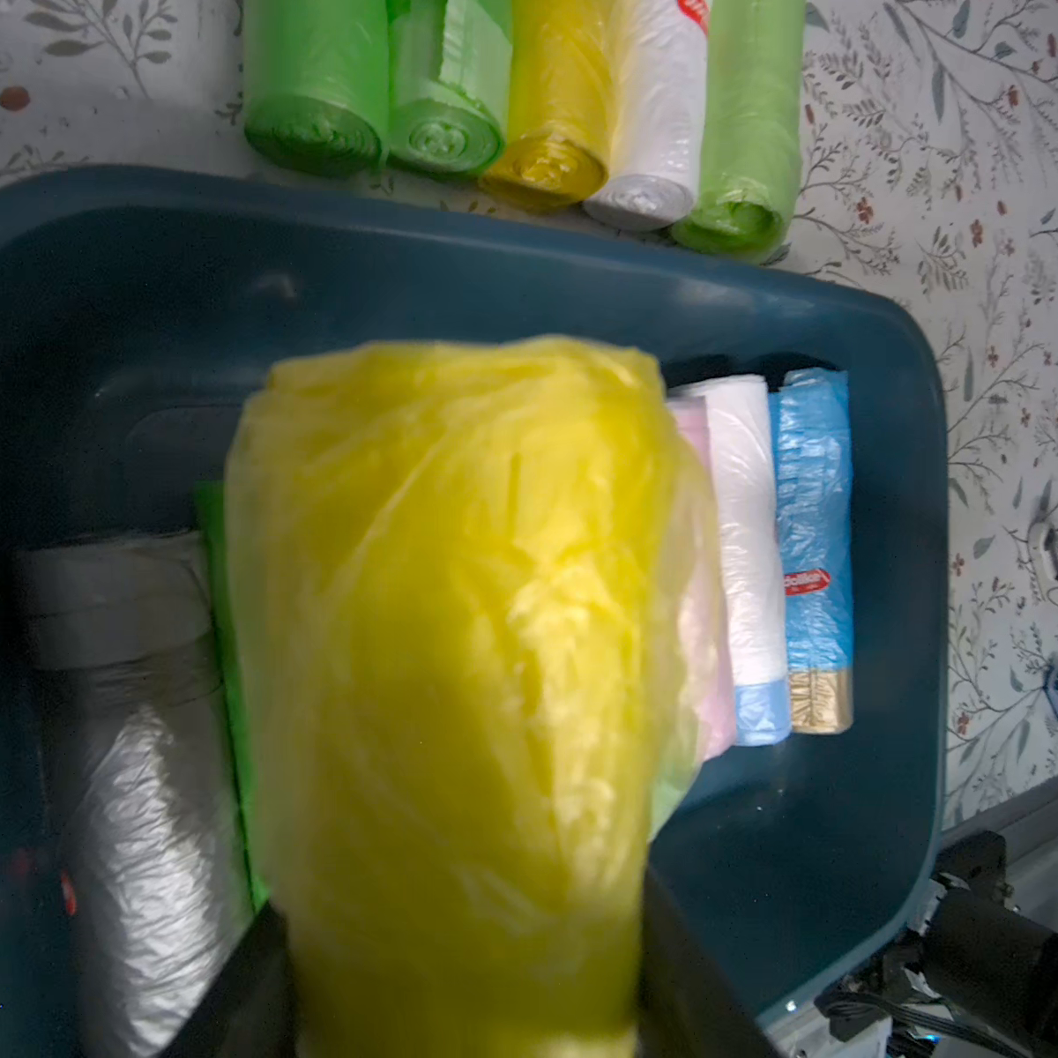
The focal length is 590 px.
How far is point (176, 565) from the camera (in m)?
0.147
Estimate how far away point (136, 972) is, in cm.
14.4
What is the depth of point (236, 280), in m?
0.149
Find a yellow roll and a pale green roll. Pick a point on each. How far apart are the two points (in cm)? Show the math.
Yellow roll: pixel (554, 167), depth ≈ 21.6 cm
Pale green roll: pixel (448, 34), depth ≈ 17.0 cm
Offset in the image plane ≈ 3.9 cm
Depth offset = 21.6 - 17.0 = 4.6 cm
Straight-line distance = √(offset in the image plane² + depth offset²) = √(3.9² + 4.6²) = 6.0 cm
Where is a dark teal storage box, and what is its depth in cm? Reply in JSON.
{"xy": [78, 332], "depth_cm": 15.1}
